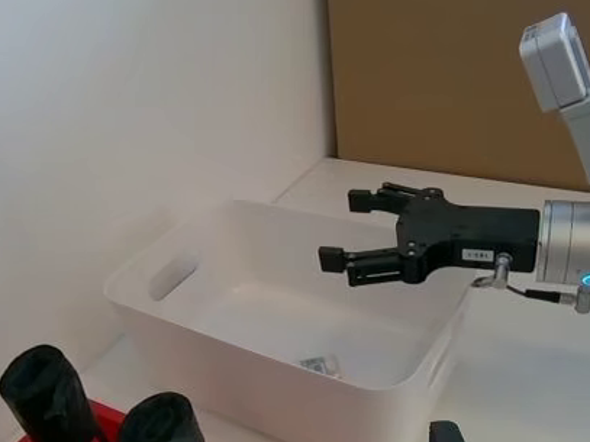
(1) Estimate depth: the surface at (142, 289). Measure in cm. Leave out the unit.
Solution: 56
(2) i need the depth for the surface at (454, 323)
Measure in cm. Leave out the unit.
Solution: 45
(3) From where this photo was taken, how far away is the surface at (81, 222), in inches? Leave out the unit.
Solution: 22
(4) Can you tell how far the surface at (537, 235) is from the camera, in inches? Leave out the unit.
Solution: 15
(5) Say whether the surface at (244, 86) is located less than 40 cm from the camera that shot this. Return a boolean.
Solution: False
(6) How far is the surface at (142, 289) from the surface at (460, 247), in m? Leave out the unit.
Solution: 0.31
